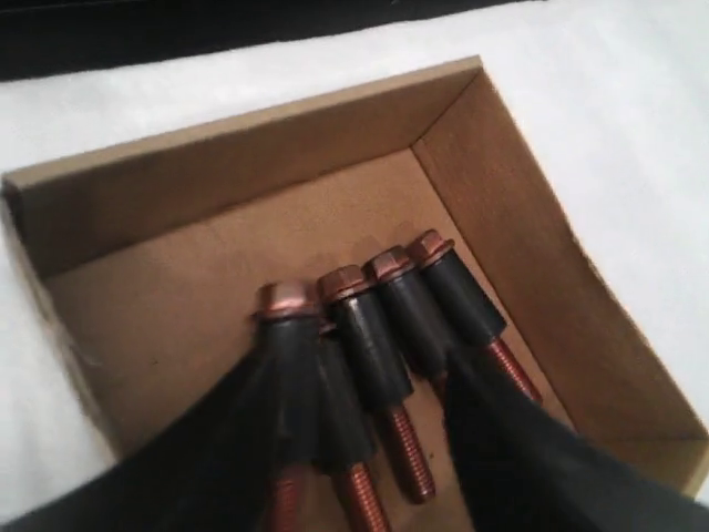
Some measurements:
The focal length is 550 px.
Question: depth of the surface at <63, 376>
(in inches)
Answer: 5.3 in

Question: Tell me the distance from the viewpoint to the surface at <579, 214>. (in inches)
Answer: 10.0 in

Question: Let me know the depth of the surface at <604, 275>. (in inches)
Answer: 9.8 in

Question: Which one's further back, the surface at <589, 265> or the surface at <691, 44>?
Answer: the surface at <691, 44>

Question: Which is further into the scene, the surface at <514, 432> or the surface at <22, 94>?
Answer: the surface at <22, 94>

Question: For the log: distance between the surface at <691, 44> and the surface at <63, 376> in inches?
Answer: 16.9 in

